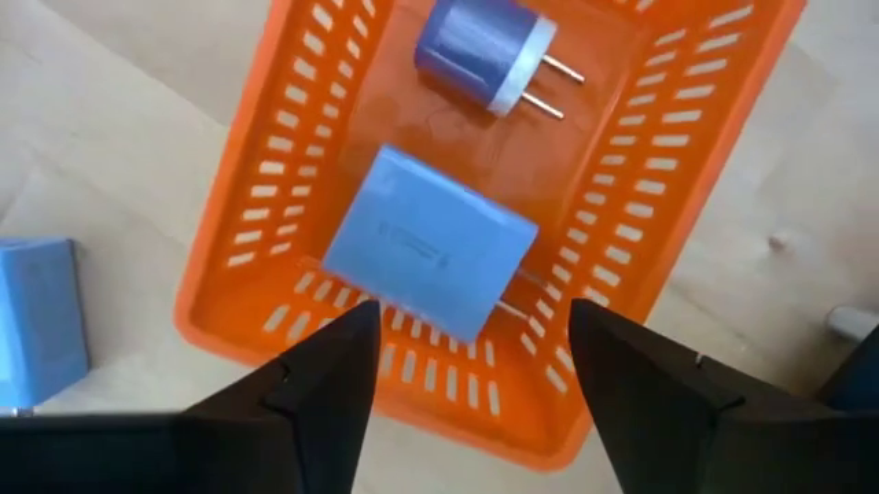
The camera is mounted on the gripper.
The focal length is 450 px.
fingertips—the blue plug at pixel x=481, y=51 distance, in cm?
About 7.3 centimetres.
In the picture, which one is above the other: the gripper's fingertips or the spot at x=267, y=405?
The gripper's fingertips.
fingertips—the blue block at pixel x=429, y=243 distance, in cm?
About 3.0 centimetres.
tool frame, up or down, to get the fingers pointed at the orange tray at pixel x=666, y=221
Up.
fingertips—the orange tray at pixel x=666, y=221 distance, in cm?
About 5.2 centimetres.
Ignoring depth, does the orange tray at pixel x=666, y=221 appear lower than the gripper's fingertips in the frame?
No.
